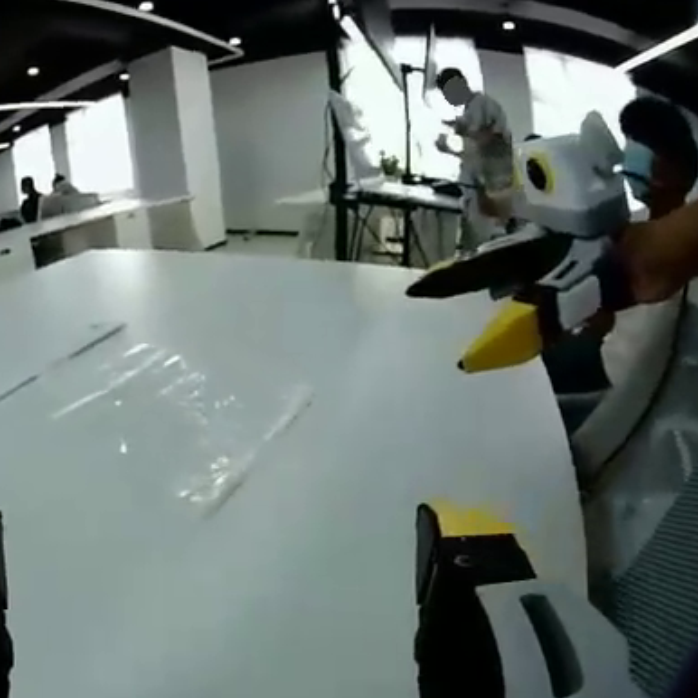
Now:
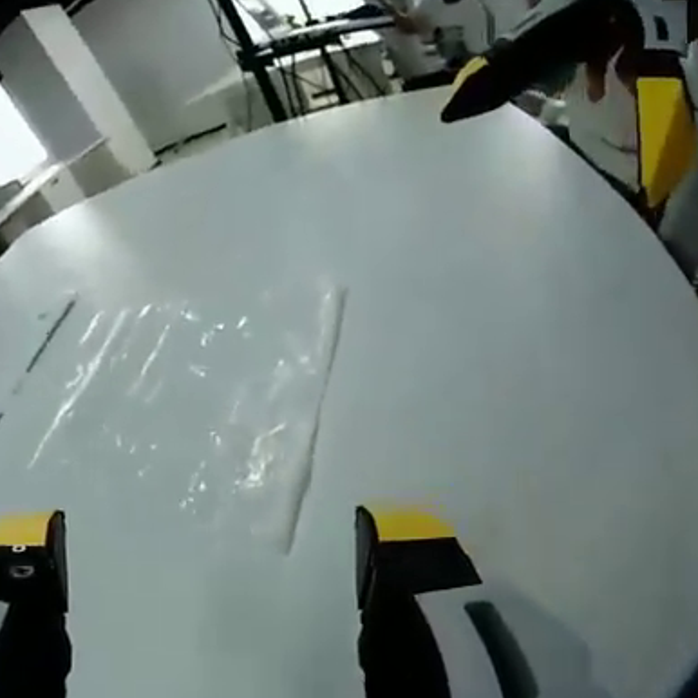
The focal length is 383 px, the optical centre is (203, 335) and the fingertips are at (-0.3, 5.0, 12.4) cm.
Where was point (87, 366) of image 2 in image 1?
[120, 374]
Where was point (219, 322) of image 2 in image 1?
[217, 385]
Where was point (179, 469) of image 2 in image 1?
[156, 457]
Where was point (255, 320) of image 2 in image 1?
[244, 393]
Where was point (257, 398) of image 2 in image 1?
[224, 436]
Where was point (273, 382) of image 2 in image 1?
[238, 431]
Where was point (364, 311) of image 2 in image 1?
[319, 415]
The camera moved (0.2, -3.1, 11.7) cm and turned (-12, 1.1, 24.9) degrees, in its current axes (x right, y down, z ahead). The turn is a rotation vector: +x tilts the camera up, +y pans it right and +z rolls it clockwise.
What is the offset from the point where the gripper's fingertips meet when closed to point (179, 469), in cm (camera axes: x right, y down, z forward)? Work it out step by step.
Same point in image 1: (156, 457)
Lens distortion: small
With the camera's turn undone = (156, 457) rotated by (12, -1.1, -24.9) degrees = (188, 385)
Disparity in y = 385 − 469 = -84 px
Pixels from centre = 385 − 335 = 50 px
Depth = (focal length × move down − pixels from centre × move ahead) ÷ disparity = (383 × (-3.1) − 50 × 11.7) ÷ (-84) = (-1187.3 − 585) ÷ (-84) = -1772.3 ÷ (-84) = 21.1 cm
Right of the camera ≈ -1.4 cm
Down from the camera ≈ 7.8 cm
From the fingertips = (right, down, depth) − fingertips = (-1.4, 7.8, 21.1) − (-0.3, 5.0, 12.4) = (-1.1, 2.8, 8.7) cm
Between the fingers? no
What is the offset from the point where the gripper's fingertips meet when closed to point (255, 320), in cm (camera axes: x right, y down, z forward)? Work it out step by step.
Same point in image 1: (244, 393)
Lens distortion: small
With the camera's turn undone = (244, 393) rotated by (12, -1.1, -24.9) degrees = (240, 294)
Disparity in y = 294 − 320 = -26 px
Pixels from centre = 294 − 335 = -41 px
Depth = (focal length × move down − pixels from centre × move ahead) ÷ disparity = (383 × (-3.1) − (-41) × 11.7) ÷ (-26) = (-1187.3 − (-479.7)) ÷ (-26) = -707.6 ÷ (-26) = 27.2 cm
Right of the camera = (x − centre x) × depth ÷ focal length = (255 − 203) × 27.2 ÷ 383 = 3.7 cm
Down from the camera = (y − centre y) × depth ÷ focal length = (320 − 335) × 27.2 ÷ 383 = -1.1 cm
From the fingertips = (right, down, depth) − fingertips = (3.7, -1.1, 27.2) − (-0.3, 5.0, 12.4) = (4.0, -6.1, 14.8) cm
Between the fingers? no
